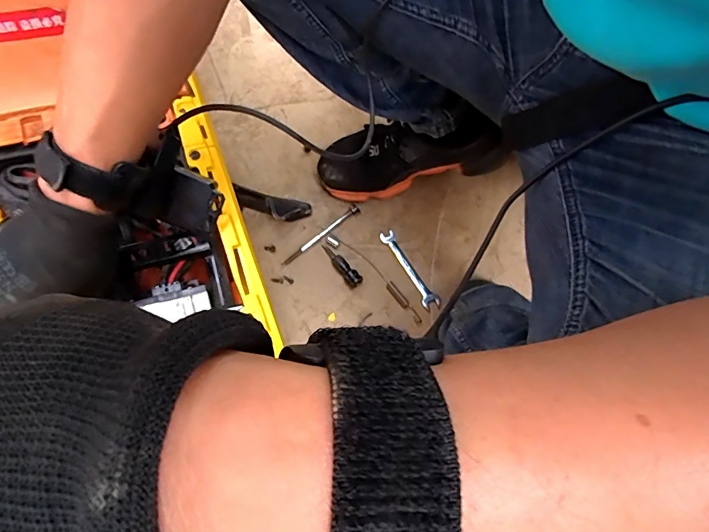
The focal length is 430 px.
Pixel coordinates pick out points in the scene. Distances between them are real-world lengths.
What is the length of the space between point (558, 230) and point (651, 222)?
0.192 ft

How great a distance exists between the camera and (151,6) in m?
0.228

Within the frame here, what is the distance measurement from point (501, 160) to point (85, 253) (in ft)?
1.723

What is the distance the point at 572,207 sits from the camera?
302 millimetres

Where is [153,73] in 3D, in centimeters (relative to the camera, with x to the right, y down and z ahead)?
(-11.9, -11.4, 25.2)

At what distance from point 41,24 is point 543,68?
0.396 metres

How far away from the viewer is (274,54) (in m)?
0.693

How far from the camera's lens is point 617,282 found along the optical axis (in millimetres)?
224

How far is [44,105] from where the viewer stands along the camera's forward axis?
0.369 metres

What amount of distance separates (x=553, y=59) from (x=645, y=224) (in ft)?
0.512

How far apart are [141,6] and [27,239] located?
0.538ft

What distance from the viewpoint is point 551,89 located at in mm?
344

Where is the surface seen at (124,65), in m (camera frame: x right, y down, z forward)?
(-0.130, -0.113, 0.241)

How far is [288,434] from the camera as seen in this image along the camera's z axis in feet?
0.237

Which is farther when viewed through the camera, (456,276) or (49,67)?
(456,276)

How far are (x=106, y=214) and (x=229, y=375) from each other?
25.8cm

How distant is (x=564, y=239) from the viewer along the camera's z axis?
0.942ft

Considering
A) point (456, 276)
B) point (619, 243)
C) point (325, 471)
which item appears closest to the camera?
point (325, 471)

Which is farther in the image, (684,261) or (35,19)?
(35,19)

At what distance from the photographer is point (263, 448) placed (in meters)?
0.071

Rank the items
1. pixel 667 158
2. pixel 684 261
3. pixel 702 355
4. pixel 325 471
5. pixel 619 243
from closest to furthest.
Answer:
pixel 325 471
pixel 702 355
pixel 684 261
pixel 619 243
pixel 667 158

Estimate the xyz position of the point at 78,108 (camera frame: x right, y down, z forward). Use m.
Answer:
(-0.162, -0.092, 0.249)

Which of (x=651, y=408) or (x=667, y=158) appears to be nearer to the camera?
(x=651, y=408)
